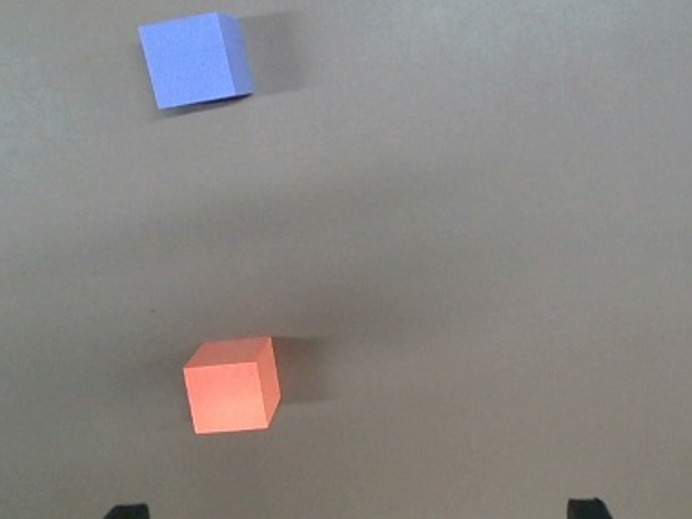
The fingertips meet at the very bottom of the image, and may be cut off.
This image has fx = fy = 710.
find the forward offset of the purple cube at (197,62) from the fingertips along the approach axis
~0.368 meters

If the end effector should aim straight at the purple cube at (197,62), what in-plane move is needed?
0.137 meters to the left; 0.159 meters up

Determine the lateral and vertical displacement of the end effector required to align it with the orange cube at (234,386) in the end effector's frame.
0.127 meters to the left; 0.095 meters down

